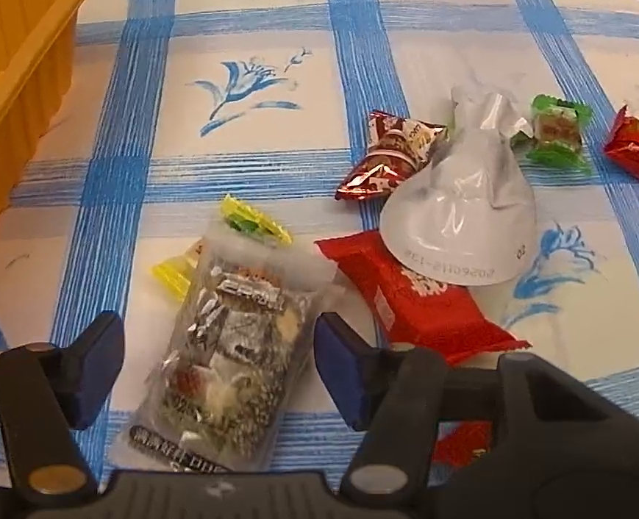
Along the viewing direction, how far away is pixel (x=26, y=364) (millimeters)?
86 millimeters.
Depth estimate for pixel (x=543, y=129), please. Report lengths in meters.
0.22 meters.
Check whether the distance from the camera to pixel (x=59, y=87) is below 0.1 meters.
Nope.
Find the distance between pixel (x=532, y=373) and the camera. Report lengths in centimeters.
9 centimeters.
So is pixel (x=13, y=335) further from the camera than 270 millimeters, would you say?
Nope.
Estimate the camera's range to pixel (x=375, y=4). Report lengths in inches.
11 inches.
